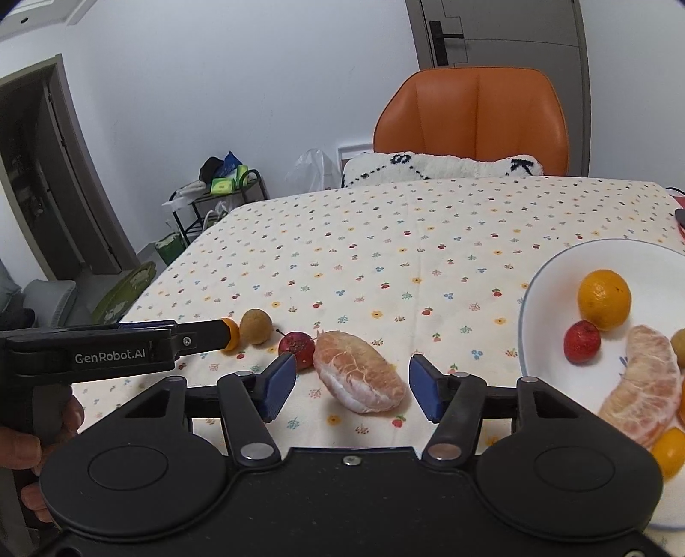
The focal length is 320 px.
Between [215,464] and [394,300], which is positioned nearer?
[215,464]

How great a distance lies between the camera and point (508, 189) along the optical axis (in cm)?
36.2

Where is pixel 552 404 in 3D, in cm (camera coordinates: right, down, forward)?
(5.6, 3.4, 7.2)

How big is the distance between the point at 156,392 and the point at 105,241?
2962 millimetres

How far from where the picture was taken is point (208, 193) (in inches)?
67.31

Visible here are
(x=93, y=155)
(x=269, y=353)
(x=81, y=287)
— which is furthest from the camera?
(x=81, y=287)

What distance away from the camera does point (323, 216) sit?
0.395 m

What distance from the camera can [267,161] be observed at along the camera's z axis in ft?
5.675

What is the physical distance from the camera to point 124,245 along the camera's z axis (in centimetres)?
215.2

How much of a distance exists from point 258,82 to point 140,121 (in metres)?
0.999

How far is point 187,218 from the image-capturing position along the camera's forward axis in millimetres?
1919

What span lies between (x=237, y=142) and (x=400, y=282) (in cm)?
180.1

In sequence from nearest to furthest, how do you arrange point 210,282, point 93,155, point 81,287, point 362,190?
1. point 210,282
2. point 362,190
3. point 93,155
4. point 81,287

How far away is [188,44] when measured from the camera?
4.259ft

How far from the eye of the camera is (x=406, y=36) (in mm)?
1164

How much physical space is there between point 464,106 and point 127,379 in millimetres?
795

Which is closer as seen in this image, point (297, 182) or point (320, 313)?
point (320, 313)

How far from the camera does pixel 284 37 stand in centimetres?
125.4

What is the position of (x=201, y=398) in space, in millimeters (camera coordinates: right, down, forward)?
(-45, 34, 84)

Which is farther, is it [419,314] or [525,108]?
[525,108]

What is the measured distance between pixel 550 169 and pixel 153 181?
7.938 feet

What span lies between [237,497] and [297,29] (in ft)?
5.847

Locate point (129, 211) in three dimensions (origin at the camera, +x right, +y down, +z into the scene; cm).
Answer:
(-187.4, -60.7, 215.5)
